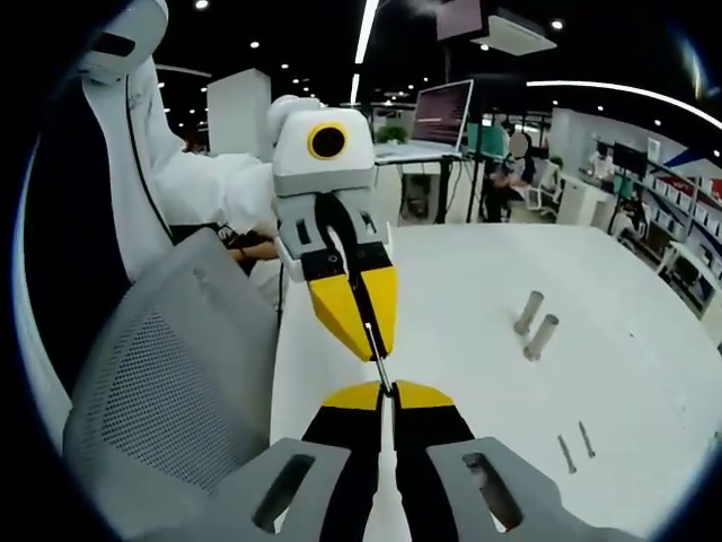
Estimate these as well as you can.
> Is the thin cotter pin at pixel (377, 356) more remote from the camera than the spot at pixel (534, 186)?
No.
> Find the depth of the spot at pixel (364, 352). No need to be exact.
11 centimetres.
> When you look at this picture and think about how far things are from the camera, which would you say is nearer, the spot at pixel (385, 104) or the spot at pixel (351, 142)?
The spot at pixel (351, 142).
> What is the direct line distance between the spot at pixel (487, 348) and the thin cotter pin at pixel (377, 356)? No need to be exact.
23 centimetres.
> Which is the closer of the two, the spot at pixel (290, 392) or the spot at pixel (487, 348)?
The spot at pixel (290, 392).
